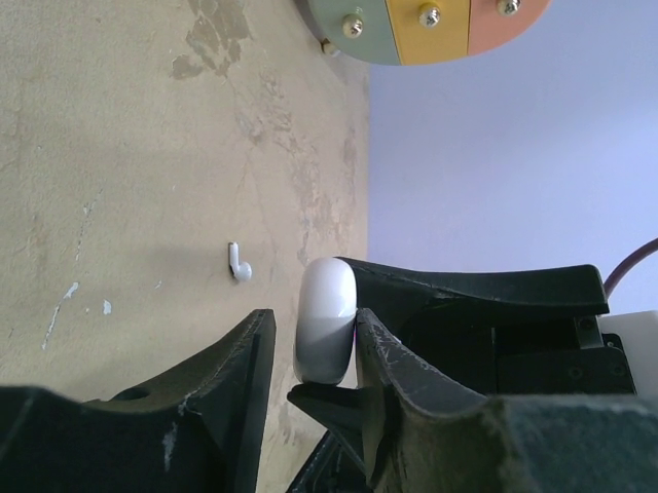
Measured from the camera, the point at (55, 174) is 16.8 cm away.
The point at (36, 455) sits 3.2 cm from the camera.
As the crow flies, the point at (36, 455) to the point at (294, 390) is 11.3 cm.
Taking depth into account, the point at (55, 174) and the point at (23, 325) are 6.3 cm apart.
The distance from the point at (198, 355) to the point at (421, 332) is 13.0 cm.
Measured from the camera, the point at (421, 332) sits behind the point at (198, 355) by 10.4 cm.
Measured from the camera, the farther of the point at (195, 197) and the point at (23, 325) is the point at (195, 197).
